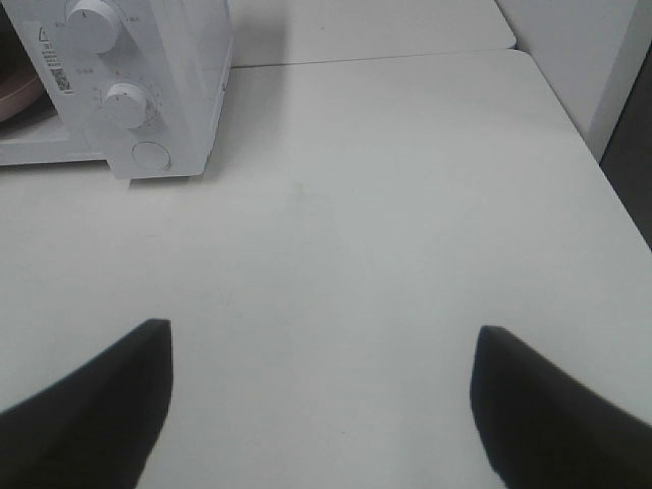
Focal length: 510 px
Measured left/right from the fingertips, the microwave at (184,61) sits 12.3 centimetres to the left.
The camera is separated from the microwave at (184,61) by 47.7 centimetres.
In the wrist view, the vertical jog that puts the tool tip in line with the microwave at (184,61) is 4.5 centimetres up.
